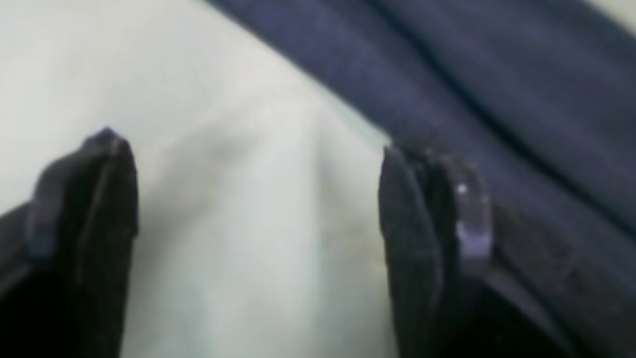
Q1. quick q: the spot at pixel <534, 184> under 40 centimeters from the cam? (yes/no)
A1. yes

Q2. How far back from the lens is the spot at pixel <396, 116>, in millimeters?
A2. around 192 millimeters

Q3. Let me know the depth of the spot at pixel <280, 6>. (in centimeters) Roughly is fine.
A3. around 20 centimeters

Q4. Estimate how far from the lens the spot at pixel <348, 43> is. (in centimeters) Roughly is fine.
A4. around 20 centimeters

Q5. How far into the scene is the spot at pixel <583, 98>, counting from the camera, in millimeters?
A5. around 197 millimeters

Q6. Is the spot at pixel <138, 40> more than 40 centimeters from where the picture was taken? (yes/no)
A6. no

